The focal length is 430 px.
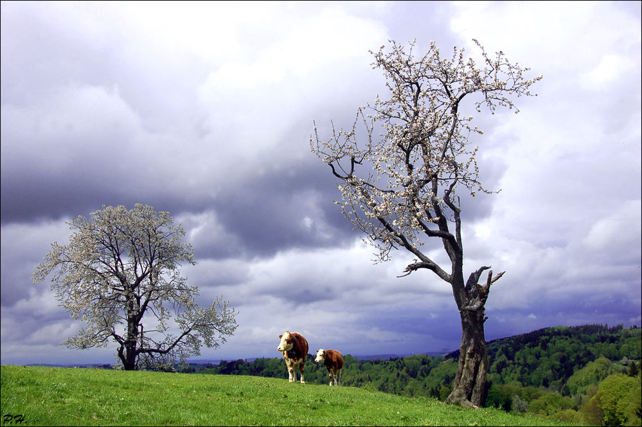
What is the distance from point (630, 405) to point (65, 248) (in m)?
62.9

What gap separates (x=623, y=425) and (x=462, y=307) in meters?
49.6

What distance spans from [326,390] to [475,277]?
10467 mm

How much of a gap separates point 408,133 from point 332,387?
53.6 ft

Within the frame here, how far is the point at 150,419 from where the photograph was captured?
14117 mm

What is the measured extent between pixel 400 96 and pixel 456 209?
7.64 metres

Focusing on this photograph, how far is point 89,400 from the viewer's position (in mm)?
15953

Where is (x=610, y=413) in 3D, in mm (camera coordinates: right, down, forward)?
(47680, 32985, 70562)

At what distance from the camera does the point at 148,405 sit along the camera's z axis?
52.4 ft

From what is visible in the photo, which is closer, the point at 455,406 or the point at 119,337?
the point at 455,406

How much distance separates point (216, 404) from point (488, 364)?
13.7m

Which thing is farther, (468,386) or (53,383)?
(468,386)

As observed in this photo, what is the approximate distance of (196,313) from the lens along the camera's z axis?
42000 millimetres

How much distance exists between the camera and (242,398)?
18562 mm

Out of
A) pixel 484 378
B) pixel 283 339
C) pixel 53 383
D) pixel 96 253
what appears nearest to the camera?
pixel 53 383

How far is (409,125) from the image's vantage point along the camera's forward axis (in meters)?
24.8

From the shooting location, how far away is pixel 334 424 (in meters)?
15.0

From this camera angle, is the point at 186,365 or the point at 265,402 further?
the point at 186,365

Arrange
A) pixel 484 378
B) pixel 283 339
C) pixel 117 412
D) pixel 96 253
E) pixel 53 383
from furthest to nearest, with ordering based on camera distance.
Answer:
pixel 96 253 > pixel 283 339 > pixel 484 378 > pixel 53 383 > pixel 117 412

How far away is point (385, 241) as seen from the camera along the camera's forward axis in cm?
2292

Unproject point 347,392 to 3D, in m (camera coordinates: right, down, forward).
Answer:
(1.53, 10.15, 24.36)

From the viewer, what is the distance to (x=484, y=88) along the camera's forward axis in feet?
83.0

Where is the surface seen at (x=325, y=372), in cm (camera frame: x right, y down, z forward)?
(71, 2493, 6738)
